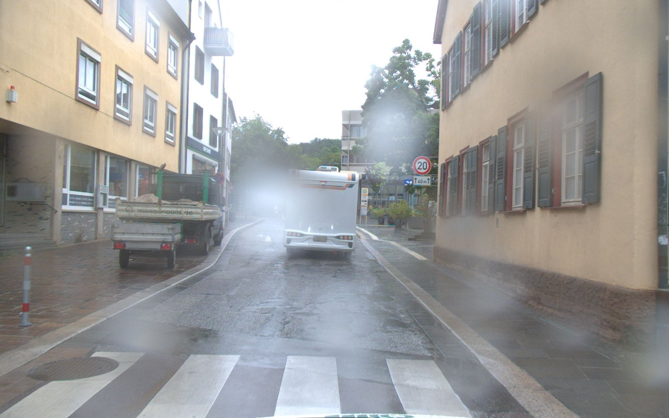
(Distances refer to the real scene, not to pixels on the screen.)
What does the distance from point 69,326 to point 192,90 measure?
86.1 feet

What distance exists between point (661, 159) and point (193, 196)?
14.5m

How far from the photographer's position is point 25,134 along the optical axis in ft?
55.2

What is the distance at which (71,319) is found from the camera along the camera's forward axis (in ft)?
22.3

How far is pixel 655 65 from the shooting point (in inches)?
244

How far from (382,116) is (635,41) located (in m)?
20.3

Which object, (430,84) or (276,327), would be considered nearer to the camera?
(276,327)

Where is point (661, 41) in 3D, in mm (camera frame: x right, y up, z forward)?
(3527, 1716, 6167)

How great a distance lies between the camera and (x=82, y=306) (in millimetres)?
7016

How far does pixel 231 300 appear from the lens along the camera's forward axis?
902 centimetres

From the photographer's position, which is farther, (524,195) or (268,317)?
(524,195)

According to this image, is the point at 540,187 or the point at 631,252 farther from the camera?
the point at 540,187

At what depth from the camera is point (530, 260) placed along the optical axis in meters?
9.31

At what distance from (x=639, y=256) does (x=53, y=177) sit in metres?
16.4

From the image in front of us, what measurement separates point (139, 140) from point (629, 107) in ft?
69.5

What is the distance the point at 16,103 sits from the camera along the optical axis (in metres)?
14.5

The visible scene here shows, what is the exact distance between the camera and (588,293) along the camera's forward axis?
23.3 ft

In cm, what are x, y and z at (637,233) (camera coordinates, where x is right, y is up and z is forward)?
(326, -29, 616)

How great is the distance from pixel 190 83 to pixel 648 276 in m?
28.3

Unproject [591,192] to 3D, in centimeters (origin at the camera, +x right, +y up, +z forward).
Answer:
(321, 16, 719)

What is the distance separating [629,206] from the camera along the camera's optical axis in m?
6.34

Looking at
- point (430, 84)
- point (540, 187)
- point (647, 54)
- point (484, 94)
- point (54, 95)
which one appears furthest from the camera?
point (430, 84)

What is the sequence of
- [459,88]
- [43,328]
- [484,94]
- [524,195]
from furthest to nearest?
[459,88], [484,94], [524,195], [43,328]
